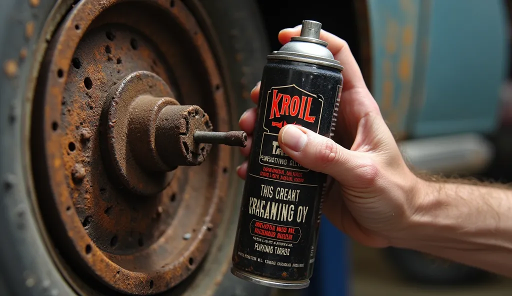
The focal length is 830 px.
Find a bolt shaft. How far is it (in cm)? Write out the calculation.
Position in the image: (221, 138)
Opposite edges: (193, 136), (247, 139)
Apparent size = sqrt((247 - 193)**2 + (139 - 136)**2) = 54 px
Real size ~ 4.0 cm
Depth = focal length * real size / apparent size = 830 * 4.0 / 54 = 61.5 cm
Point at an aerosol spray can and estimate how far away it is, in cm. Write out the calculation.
Position in the image: (278, 174)
Opposite edges: (268, 284), (309, 20)
Apparent size = sqrt((309 - 268)**2 + (284 - 20)**2) = 267 px
Real size ~ 20.1 cm
Depth = focal length * real size / apparent size = 830 * 20.1 / 267 = 62.5 cm
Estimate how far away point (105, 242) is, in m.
0.64
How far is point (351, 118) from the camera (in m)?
0.71
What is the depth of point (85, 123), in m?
0.61
